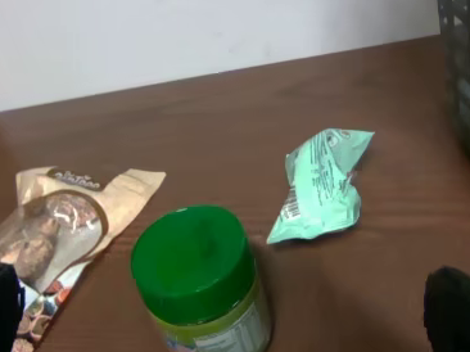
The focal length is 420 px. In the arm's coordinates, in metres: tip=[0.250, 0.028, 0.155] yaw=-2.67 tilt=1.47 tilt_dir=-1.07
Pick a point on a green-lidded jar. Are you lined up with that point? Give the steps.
Green-lidded jar: pixel (194, 261)
Where the gripper would land if lowered straight down: below the image
Gap right in the image ≈ -0.034 m
Gap up in the image ≈ 0.090 m
Image right, in the arm's axes = (cos(yaw), sin(yaw)) = (cos(-2.67), sin(-2.67)) = (-0.891, -0.454)
Image up, in the arm's axes = (-sin(yaw), cos(yaw)) = (0.454, -0.891)
Move = gap right × image right + gap up × image up = -0.034 × (-0.891, -0.454) + 0.090 × (0.454, -0.891) = (0.071, -0.065) m
Goal = tip + move = (0.250, 0.028) + (0.071, -0.065) = (0.321, -0.037) m
Distance to move = √(0.071² + (-0.065)²) = 0.096 m
Lined up (within 0.02 m)? 0.096 ≥ 0.02, so no
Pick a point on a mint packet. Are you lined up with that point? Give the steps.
Mint packet: pixel (322, 204)
Where the gripper would land if lowered straight down: below the image
Gap right in the image ≈ 0.044 m
Gap up in the image ≈ 0.163 m
Image right, in the arm's axes = (cos(yaw), sin(yaw)) = (cos(-2.67), sin(-2.67)) = (-0.891, -0.454)
Image up, in the arm's axes = (-sin(yaw), cos(yaw)) = (0.454, -0.891)
Move = gap right × image right + gap up × image up = 0.044 × (-0.891, -0.454) + 0.163 × (0.454, -0.891) = (0.035, -0.165) m
Goal = tip + move = (0.250, 0.028) + (0.035, -0.165) = (0.285, -0.137) m
Distance to move = √(0.035² + (-0.165)²) = 0.169 m
Lined up (within 0.02 m)? 0.169 ≥ 0.02, so no
